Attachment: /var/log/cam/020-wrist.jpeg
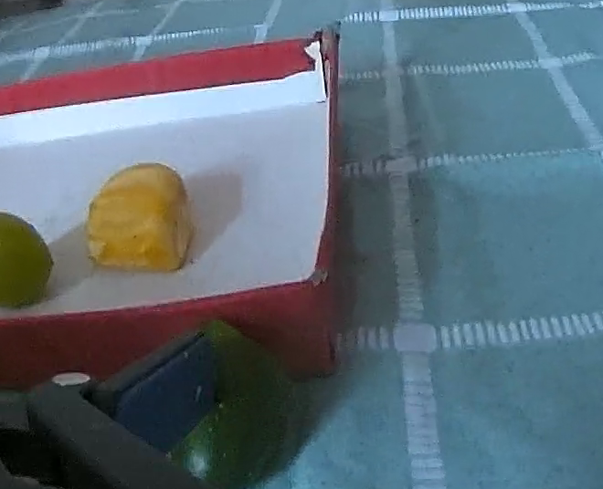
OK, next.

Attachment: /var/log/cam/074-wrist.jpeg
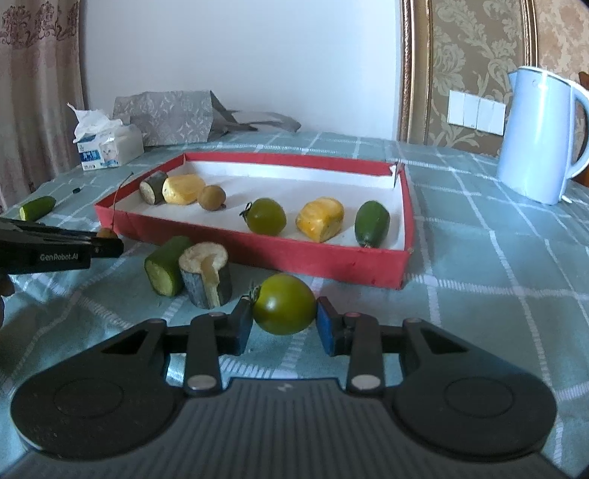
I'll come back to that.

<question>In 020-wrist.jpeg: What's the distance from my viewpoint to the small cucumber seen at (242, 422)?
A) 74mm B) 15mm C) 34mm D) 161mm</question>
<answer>D</answer>
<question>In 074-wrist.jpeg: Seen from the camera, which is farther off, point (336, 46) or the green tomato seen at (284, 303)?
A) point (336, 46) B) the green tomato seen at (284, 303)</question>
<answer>A</answer>
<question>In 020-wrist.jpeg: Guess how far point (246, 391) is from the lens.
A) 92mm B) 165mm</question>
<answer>B</answer>
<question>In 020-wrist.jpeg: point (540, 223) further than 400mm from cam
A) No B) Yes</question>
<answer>A</answer>
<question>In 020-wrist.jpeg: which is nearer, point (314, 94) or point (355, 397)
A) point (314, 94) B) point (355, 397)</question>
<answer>B</answer>
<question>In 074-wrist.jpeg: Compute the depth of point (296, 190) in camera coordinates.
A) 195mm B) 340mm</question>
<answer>B</answer>
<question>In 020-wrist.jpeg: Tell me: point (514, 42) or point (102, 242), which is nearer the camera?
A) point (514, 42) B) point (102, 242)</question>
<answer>B</answer>
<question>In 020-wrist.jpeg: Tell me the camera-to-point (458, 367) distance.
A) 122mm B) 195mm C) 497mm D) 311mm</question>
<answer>B</answer>
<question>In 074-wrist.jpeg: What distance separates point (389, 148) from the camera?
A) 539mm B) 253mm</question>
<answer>A</answer>
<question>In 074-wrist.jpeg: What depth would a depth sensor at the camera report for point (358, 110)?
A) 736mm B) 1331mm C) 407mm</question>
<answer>A</answer>
